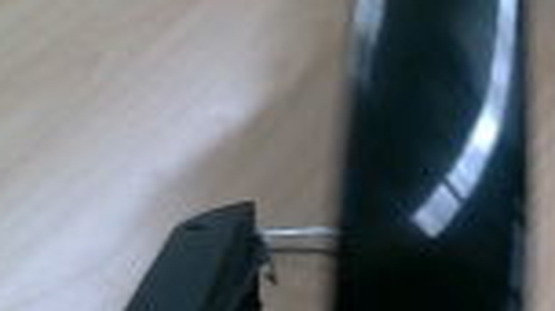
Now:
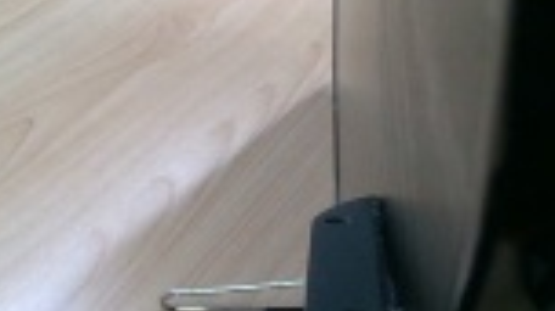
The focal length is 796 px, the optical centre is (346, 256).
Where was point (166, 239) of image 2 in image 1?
[218, 179]
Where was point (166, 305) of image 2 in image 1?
hidden
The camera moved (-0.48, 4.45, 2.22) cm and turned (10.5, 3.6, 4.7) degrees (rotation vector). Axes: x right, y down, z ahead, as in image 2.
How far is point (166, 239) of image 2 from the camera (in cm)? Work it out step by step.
Same point in image 1: (218, 179)
Lens distortion: small
Corrected for the turn = (218, 179) rotated by (-10.5, -3.6, -4.7) degrees = (166, 338)
Disparity in y = 338 - 239 = 99 px
Pixels from centre = 338 - 256 = 82 px
Depth = (focal length × move down - pixels from centre × move ahead) / disparity = (796 × 4.45 - 82 × 2.22) / 99 = (3542.2 - 182.04) / 99 = 3360.16 / 99 = 33.9 cm
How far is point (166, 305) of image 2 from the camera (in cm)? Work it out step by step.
Same point in image 1: hidden, so can't triangulate
Depth ≈ 32.2 cm
